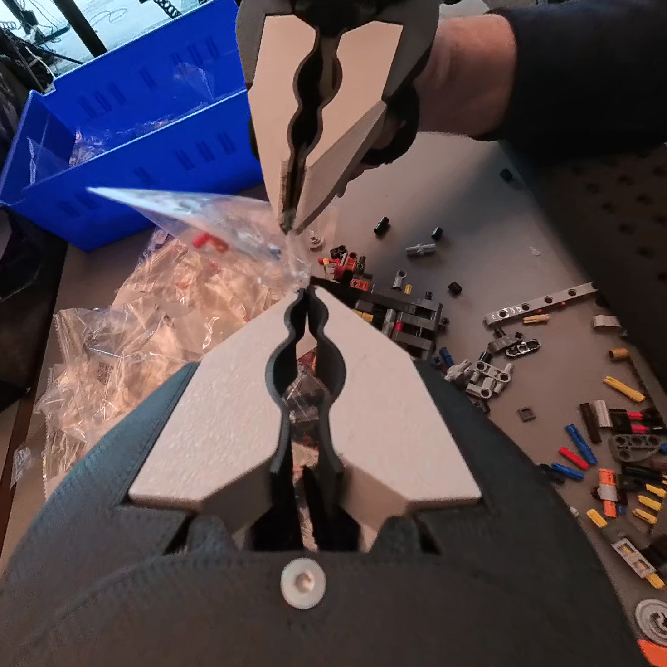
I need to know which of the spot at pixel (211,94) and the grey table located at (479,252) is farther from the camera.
the spot at pixel (211,94)
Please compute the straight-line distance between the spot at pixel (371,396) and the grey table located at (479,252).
26.5 centimeters
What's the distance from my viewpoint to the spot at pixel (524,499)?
6.6 centimeters
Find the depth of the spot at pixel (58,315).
26.8 centimeters
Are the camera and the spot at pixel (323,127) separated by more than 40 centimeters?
no
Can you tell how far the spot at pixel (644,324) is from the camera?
24.5 centimeters
